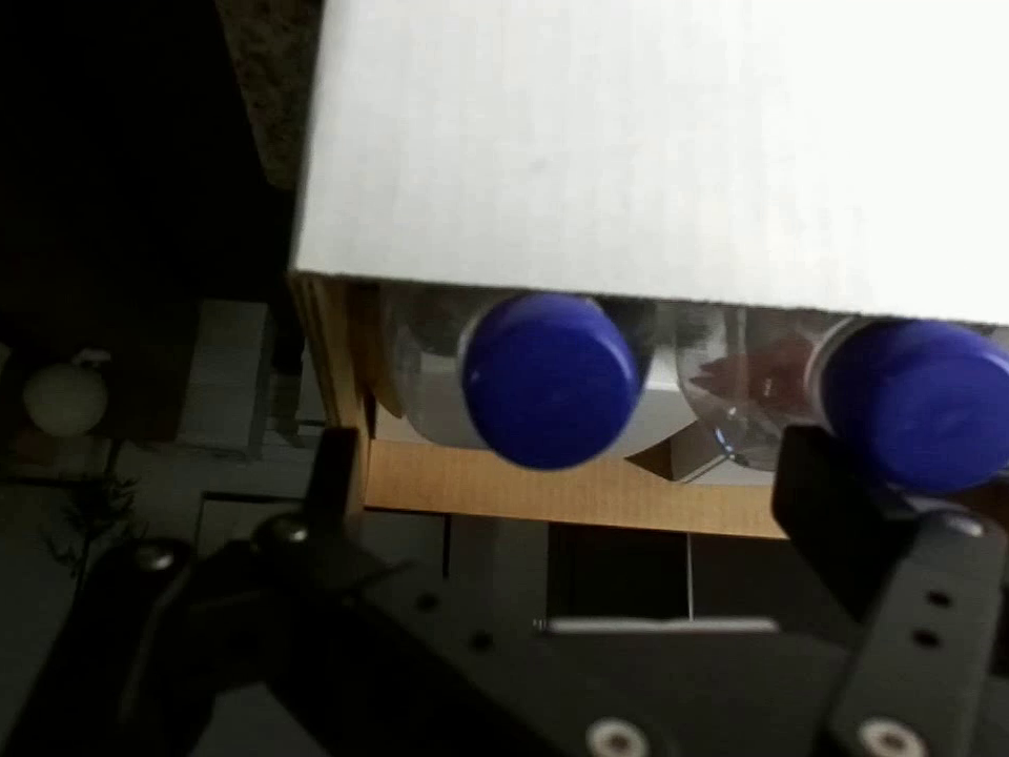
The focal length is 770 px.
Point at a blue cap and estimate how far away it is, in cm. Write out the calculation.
Pixel: (927, 395)
Endpoints: (866, 461), (985, 338)
Span in pixels = √((985 − 866)² + (461 − 338)²) = 171 px
Physical span ≈ 2.9 cm
Distance from the camera = focal length × physical span ÷ span in pixels = 770 × 2.9 ÷ 171 = 13.1 cm
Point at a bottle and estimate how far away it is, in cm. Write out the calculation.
Pixel: (516, 364)
Endpoints: (507, 459), (519, 292)
Span in pixels = √((519 − 507)² + (459 − 292)²) = 167 px
Physical span ≈ 3.1 cm
Distance from the camera = focal length × physical span ÷ span in pixels = 770 × 3.1 ÷ 167 = 14.3 cm
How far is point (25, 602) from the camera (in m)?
3.384
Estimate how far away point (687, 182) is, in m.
0.150
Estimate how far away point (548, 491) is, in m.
0.447
